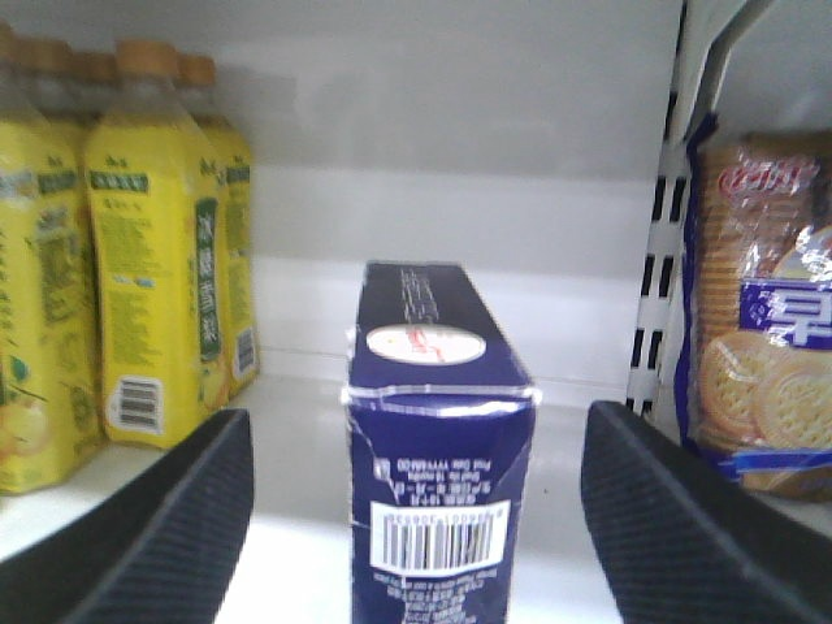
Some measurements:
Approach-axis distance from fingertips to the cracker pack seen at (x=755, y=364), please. 18.6 cm or so.
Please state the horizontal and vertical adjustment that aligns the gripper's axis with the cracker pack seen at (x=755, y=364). Move 17.1 cm right and 8.0 cm down.
